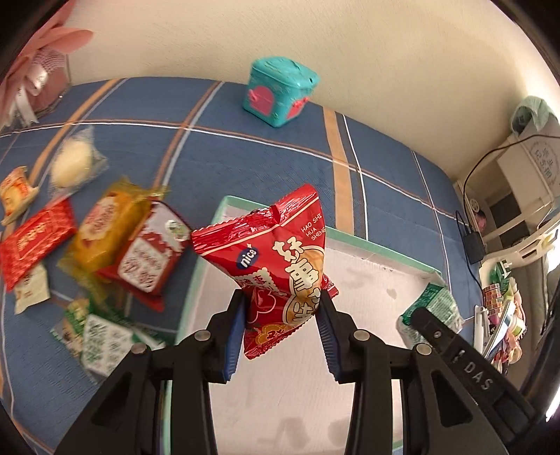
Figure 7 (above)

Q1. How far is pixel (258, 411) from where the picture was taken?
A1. 14.0 centimeters

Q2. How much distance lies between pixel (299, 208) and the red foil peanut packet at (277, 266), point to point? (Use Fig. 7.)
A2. 3.2 centimeters

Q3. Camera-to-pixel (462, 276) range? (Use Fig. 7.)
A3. 30.5 centimeters

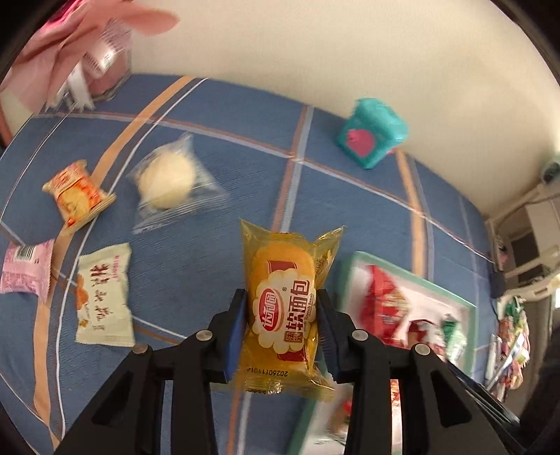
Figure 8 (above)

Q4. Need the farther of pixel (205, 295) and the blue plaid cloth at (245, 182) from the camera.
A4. the blue plaid cloth at (245, 182)

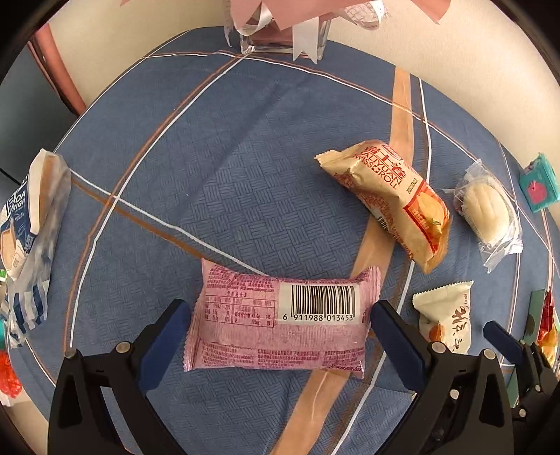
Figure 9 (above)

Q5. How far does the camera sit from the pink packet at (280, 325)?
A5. 9.0 centimeters

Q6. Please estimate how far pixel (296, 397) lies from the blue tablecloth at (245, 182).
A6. 14.6 centimeters

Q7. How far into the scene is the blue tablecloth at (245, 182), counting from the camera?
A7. 14.4 centimeters

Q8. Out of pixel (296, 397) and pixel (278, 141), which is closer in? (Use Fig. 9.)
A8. pixel (296, 397)

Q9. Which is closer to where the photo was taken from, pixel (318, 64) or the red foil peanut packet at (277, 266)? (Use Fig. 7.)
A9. the red foil peanut packet at (277, 266)

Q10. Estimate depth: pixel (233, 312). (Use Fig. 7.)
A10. 9.1 centimeters

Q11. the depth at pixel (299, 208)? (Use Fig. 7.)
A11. 10.6 centimeters

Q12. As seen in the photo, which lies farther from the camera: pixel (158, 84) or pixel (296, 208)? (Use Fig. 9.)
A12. pixel (158, 84)

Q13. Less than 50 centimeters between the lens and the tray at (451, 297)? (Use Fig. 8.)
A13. yes

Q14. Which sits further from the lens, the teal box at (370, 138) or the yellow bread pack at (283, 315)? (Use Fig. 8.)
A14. the teal box

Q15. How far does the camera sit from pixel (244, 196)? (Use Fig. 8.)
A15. 22.3 centimeters

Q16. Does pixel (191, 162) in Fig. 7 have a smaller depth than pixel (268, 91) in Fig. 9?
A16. no

